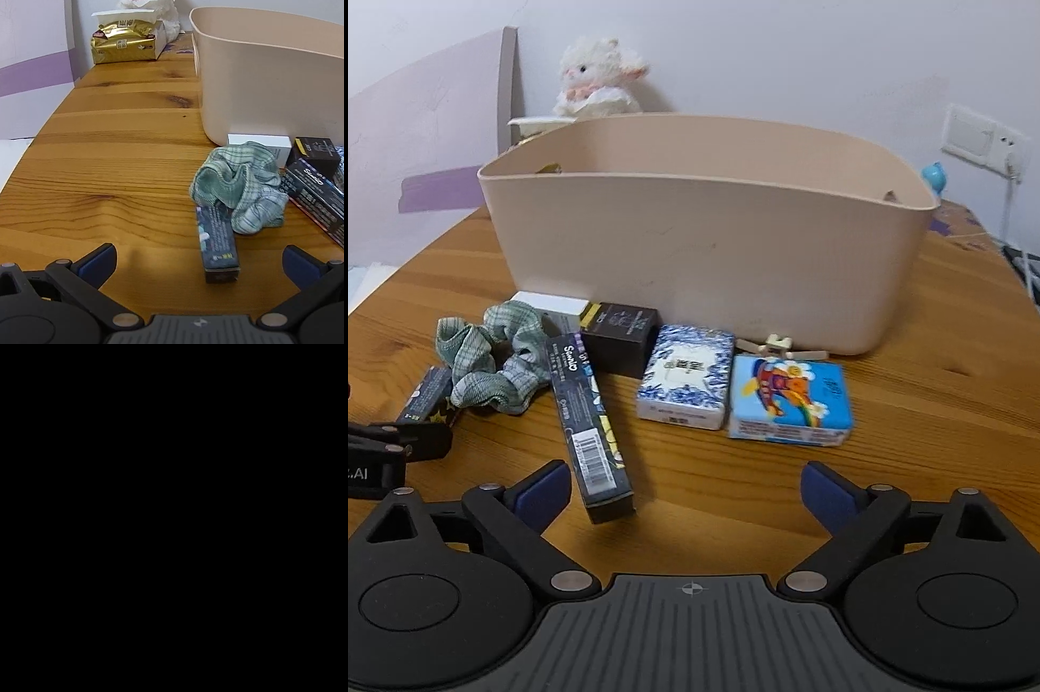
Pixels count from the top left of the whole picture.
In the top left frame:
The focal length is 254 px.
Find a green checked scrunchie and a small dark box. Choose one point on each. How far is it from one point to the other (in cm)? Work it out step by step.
Green checked scrunchie: pixel (241, 185), depth ~ 18.4 cm
Small dark box: pixel (219, 245), depth ~ 17.0 cm
Gap in the image plane ~ 4.5 cm
Depth gap = 18.4 - 17.0 = 1.4 cm
Distance = sqrt(gap in the image plane**2 + depth gap**2) = sqrt(4.5**2 + 1.4**2) = 4.7 cm
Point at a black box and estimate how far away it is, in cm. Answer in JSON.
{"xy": [315, 154], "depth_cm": 21.7}
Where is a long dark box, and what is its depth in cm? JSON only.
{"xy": [331, 209], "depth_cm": 18.4}
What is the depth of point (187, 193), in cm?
22.5
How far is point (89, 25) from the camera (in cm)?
55.1
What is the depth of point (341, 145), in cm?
24.4
